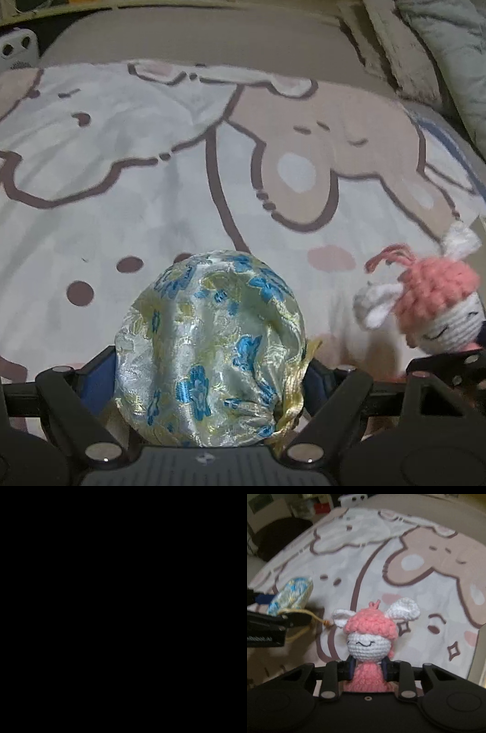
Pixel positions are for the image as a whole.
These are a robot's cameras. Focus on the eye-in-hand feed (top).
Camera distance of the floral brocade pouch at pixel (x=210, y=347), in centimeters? 12.2cm
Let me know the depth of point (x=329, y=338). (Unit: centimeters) 24.6cm
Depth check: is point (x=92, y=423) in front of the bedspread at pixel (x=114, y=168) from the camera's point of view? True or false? true
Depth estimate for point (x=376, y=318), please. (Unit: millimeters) 175mm
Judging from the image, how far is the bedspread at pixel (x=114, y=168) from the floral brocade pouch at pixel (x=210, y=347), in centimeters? 25.6cm
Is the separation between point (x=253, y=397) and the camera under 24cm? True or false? true
